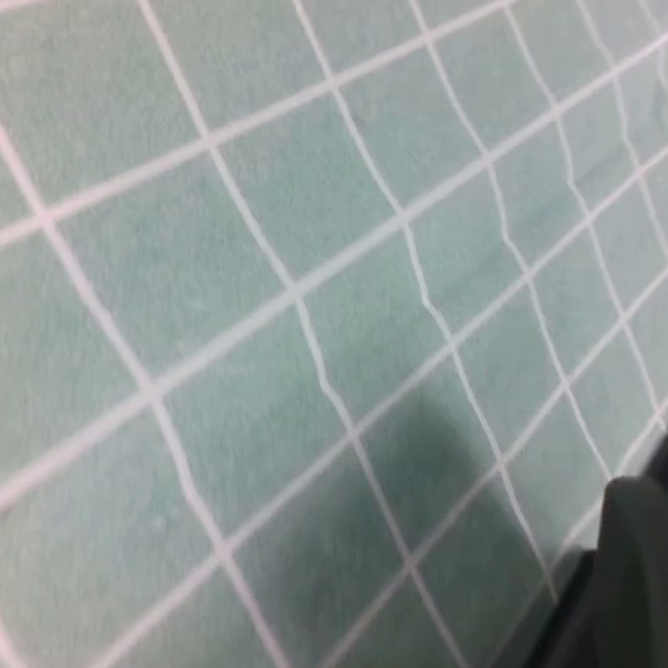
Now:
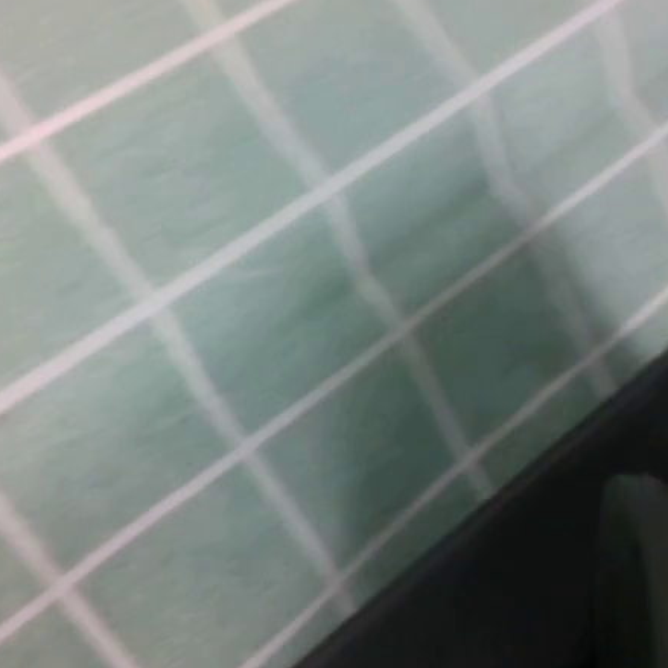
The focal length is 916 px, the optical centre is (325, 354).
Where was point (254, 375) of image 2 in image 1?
[234, 472]
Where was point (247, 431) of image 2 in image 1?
[225, 532]
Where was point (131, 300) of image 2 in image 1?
[129, 389]
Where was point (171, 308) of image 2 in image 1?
[164, 400]
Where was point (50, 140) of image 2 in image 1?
[61, 224]
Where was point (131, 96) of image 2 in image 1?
[133, 189]
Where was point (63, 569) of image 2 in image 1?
out of view
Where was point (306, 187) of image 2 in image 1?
[277, 290]
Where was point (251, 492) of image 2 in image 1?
[230, 596]
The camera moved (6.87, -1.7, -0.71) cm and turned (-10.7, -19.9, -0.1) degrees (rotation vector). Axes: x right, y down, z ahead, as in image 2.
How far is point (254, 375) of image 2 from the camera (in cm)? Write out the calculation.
Same point in image 1: (234, 472)
Lens distortion: small
Corrected for the turn = (234, 472) rotated by (10.7, 19.9, 0.1) degrees = (558, 299)
Shift in x = 558 - 254 = 304 px
Pixels from centre = 558 - 325 = 233 px
Depth = (focal length × move right - pixels from centre × move ahead) / shift = (916 × 6.87 - 233 × (-0.71)) / 304 = (6292.92 - (-165.43)) / 304 = 6458.35 / 304 = 21.2 cm
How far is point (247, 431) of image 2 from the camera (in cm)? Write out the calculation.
Same point in image 1: (225, 532)
Lens distortion: small
Corrected for the turn = (225, 532) rotated by (10.7, 19.9, 0.1) degrees = (547, 359)
Shift in x = 547 - 247 = 300 px
Pixels from centre = 547 - 325 = 222 px
Depth = (focal length × move right - pixels from centre × move ahead) / shift = (916 × 6.87 - 222 × (-0.71)) / 300 = (6292.92 - (-157.62)) / 300 = 6450.54 / 300 = 21.5 cm
